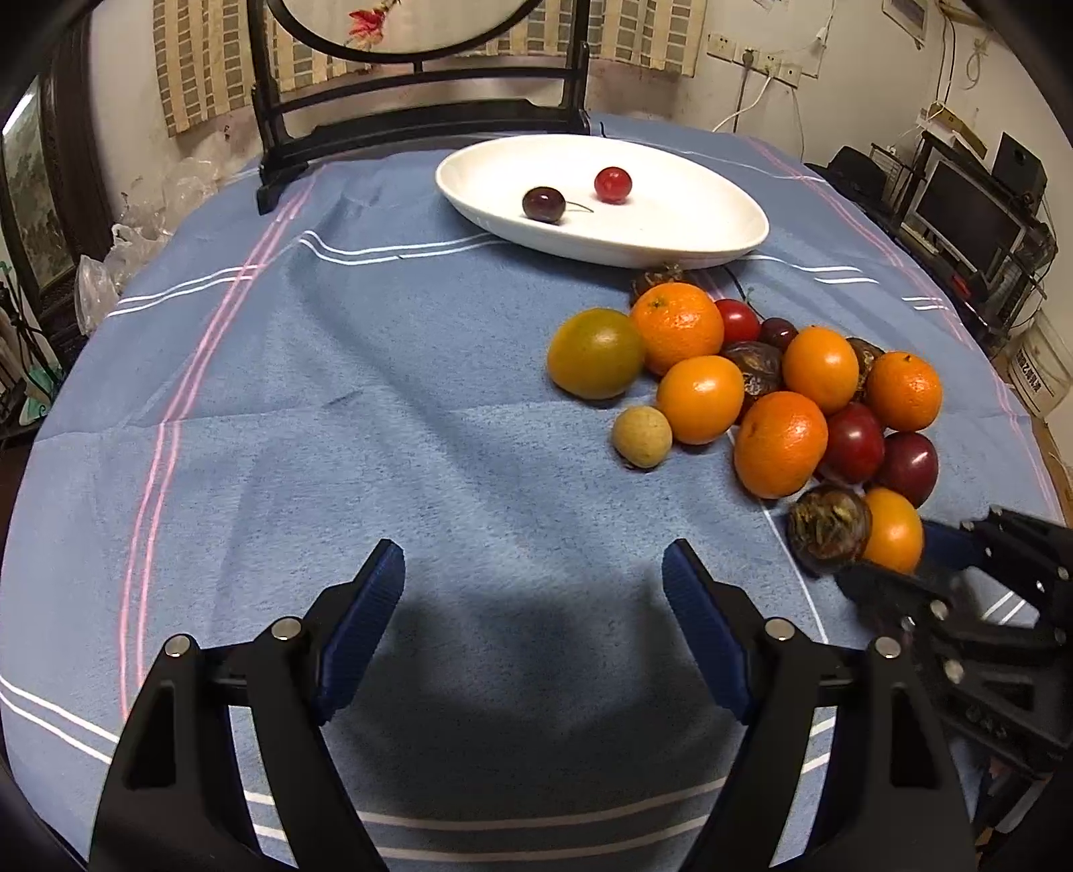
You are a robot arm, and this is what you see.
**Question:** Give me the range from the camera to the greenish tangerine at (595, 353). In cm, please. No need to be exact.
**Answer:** 16 centimeters

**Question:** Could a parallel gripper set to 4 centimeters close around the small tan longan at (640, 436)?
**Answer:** Yes

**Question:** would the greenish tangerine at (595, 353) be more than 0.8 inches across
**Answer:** Yes

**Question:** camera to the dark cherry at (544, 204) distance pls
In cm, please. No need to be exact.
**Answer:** 24 centimeters

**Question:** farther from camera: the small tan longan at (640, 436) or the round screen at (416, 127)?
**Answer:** The round screen

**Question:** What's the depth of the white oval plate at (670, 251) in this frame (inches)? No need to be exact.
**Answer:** 8 inches

